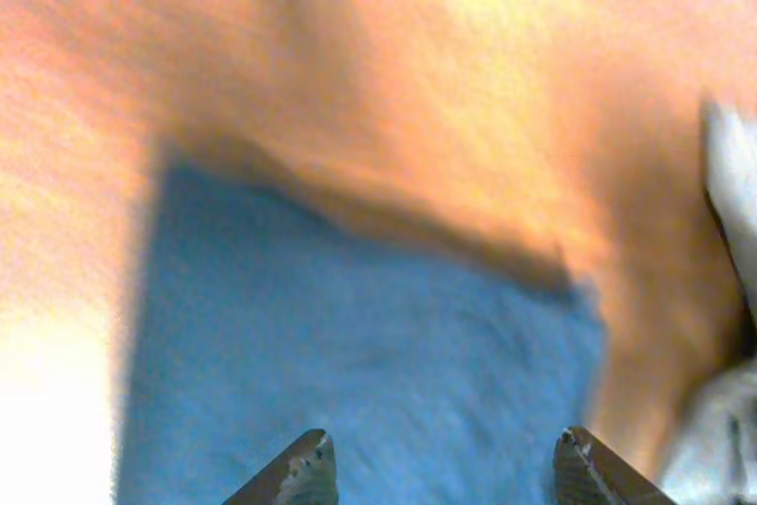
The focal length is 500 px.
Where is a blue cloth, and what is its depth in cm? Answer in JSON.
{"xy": [314, 328], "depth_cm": 26.4}
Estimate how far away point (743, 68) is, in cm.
44.2
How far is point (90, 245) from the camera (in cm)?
22.0
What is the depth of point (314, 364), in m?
0.264
